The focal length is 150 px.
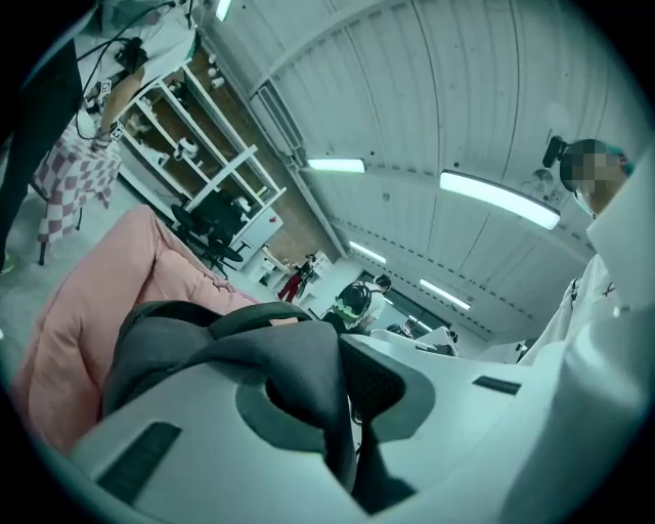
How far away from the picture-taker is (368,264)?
16.407 feet

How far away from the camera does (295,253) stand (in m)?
4.643

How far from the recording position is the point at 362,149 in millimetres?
2011

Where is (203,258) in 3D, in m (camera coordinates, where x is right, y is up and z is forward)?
(-2.096, 0.029, 2.149)

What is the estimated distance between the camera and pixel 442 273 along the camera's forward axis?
280.2 centimetres

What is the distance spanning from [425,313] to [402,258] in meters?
2.297

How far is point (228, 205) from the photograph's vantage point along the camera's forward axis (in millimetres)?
2197

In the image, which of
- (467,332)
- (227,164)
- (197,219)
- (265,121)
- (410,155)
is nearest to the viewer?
(410,155)

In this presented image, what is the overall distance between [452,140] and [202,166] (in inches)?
146.45

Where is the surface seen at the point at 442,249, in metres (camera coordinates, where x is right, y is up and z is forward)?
(2.043, 0.199, 2.451)

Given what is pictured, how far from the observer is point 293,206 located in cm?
391.7

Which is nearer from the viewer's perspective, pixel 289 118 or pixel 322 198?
pixel 289 118

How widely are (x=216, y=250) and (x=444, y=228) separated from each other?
3569 mm

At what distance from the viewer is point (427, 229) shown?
2403mm

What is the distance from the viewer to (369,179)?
2243 mm

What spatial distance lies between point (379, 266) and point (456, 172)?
13.056 ft

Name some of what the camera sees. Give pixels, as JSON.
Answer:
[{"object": "grey strap", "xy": [307, 373]}]

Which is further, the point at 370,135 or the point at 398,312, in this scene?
the point at 398,312
